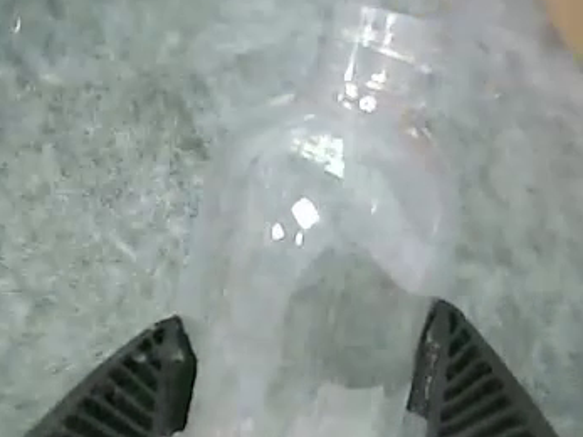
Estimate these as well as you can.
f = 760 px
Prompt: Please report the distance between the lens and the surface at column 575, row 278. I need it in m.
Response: roughly 0.216 m

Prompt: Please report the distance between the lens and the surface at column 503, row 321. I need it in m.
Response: roughly 0.213 m

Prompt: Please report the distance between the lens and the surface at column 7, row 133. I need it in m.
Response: roughly 0.199 m

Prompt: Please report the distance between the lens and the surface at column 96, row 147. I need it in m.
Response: roughly 0.201 m

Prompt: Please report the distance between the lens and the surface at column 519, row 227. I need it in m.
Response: roughly 0.214 m

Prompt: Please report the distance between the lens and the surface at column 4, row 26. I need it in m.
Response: roughly 0.199 m

